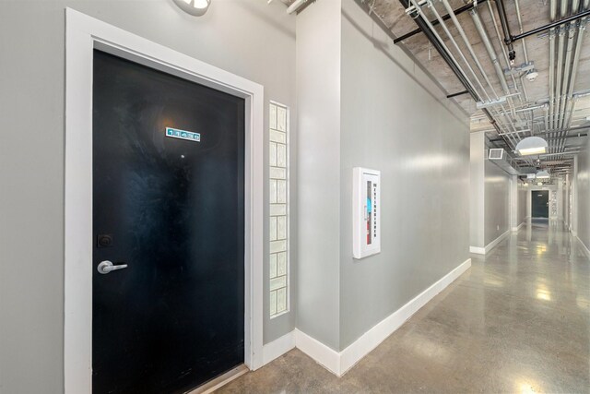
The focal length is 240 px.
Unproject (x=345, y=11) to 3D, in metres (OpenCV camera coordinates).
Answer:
(0.42, -1.56, 2.04)

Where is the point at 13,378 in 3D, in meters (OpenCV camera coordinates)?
(-1.32, 0.85, 1.13)

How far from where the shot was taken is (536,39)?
264 centimetres

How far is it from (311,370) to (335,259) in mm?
952

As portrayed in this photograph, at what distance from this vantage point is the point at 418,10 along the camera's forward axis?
1.93m

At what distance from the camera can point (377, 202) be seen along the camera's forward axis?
2371 millimetres

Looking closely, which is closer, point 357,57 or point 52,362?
point 52,362

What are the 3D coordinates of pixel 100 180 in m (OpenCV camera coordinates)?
(-1.12, -0.10, 1.39)

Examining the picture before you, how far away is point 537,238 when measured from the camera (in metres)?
9.01

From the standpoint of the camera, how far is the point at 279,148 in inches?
87.1

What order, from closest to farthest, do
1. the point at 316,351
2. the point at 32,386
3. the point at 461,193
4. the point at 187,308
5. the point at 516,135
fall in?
the point at 32,386
the point at 187,308
the point at 316,351
the point at 461,193
the point at 516,135

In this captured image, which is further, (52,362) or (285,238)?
(285,238)

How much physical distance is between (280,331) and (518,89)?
491 cm

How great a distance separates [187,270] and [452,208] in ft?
14.2

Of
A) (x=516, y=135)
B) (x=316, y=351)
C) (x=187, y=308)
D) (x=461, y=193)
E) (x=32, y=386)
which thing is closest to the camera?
(x=32, y=386)

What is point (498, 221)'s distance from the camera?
27.2 feet

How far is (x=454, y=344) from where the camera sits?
2402mm

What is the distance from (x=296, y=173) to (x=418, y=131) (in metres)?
1.89

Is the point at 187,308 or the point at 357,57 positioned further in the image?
the point at 357,57

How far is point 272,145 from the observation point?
216 centimetres

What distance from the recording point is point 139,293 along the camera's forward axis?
1536mm

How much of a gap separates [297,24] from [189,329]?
110 inches

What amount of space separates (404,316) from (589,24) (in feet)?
11.6
